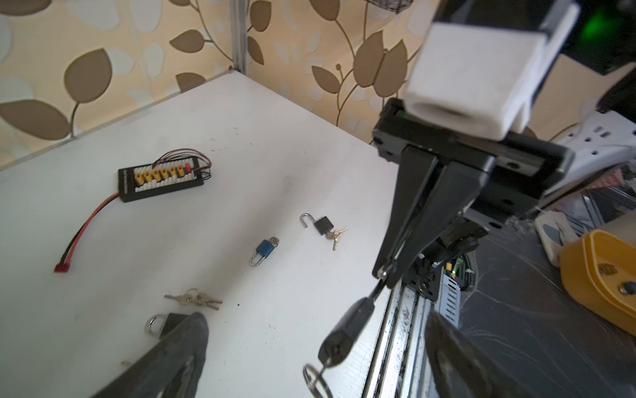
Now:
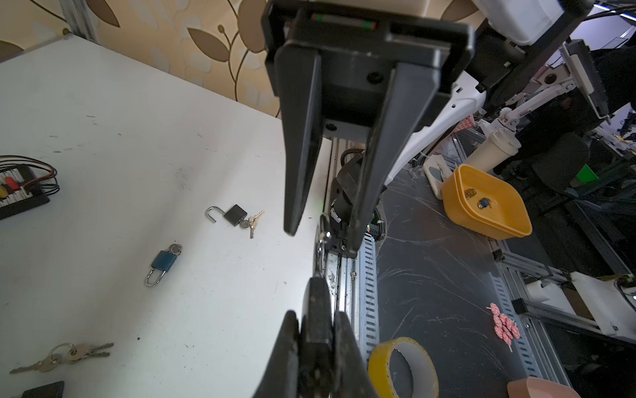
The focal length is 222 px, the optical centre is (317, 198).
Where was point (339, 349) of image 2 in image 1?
on the gripper
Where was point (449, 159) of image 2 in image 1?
[575, 220]
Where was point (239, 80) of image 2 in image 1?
[343, 109]
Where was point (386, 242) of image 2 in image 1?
[474, 296]
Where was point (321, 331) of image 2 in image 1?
on the gripper
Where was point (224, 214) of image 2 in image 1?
[314, 222]
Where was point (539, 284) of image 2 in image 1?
out of view
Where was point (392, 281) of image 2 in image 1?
[477, 342]
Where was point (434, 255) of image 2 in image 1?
[539, 331]
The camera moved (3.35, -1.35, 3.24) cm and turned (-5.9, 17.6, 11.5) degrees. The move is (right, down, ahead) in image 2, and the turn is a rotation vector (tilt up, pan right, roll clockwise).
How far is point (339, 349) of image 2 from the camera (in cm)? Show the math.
Same point in image 1: it moves with the camera, so can't triangulate
Depth ~ 6.9 cm
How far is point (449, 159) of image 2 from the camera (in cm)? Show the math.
Same point in image 1: (575, 220)
Lens distortion: small
Without the rotation = (575, 220) rotated by (5.9, -17.6, -11.5) degrees = (453, 160)
Shift in x = 453 - 449 = 4 px, too small to triangulate
Depth ~ 85.1 cm
